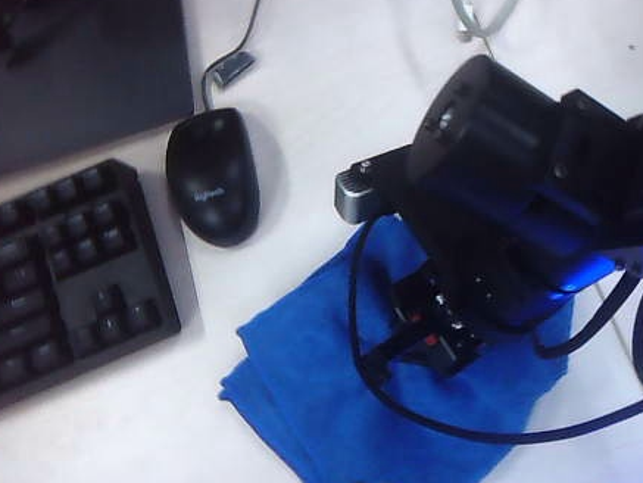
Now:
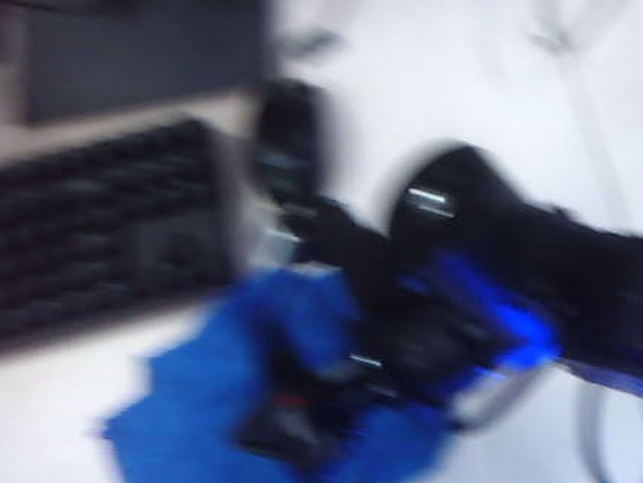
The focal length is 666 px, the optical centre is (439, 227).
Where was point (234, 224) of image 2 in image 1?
[176, 263]
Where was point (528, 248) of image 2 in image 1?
moved
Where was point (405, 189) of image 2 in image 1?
moved
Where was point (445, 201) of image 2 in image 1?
moved
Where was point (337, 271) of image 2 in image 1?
moved
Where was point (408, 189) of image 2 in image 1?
moved
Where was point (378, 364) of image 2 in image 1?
moved
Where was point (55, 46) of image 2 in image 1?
out of view
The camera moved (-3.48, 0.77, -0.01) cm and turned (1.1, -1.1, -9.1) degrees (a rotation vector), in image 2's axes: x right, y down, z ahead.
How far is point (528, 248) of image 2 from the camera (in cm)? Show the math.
In image 1: it moved, so can't triangulate
Estimated depth ≈ 26.8 cm
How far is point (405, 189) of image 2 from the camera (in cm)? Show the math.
In image 1: it moved, so can't triangulate
Estimated depth ≈ 28.5 cm
